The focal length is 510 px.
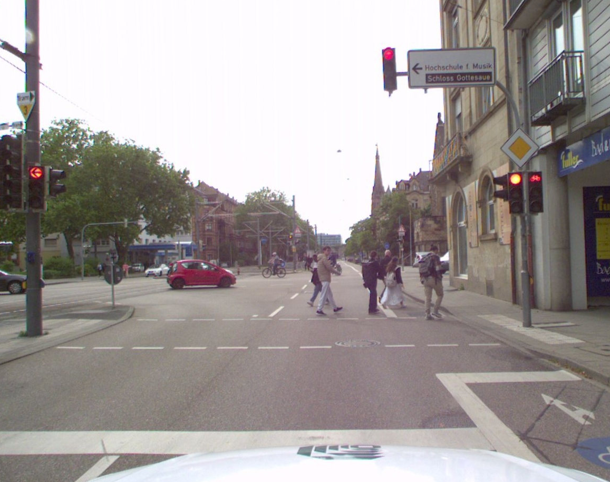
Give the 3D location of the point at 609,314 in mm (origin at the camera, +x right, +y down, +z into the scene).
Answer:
(6677, 1594, 10818)

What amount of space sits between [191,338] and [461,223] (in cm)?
1383

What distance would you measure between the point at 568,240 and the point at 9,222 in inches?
3018

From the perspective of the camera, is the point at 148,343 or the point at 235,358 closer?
the point at 235,358

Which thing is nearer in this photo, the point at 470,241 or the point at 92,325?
the point at 92,325

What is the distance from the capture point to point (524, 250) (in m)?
12.8

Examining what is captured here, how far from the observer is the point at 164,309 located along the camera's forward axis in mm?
15698

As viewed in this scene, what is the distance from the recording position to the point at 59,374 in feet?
22.1

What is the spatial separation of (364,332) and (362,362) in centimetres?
272

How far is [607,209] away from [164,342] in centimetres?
1059

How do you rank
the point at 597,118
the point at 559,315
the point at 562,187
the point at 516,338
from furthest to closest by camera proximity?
the point at 562,187 → the point at 559,315 → the point at 597,118 → the point at 516,338

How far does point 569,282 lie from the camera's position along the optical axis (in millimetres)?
11892

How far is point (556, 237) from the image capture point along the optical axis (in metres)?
12.0

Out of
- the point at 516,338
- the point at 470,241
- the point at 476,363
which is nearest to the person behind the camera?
the point at 476,363

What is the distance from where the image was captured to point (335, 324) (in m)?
11.2

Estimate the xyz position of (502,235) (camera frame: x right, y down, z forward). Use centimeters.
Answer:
(570, -13, 1440)

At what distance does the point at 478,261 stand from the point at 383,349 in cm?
1046

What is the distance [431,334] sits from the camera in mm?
9301

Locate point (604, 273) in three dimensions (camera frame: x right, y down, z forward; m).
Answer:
(7.32, 0.79, 12.08)

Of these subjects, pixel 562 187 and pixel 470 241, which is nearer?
pixel 562 187

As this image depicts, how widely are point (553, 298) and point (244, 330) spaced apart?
24.2 feet

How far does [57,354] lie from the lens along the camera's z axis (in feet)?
26.7

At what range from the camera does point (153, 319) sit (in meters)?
12.8
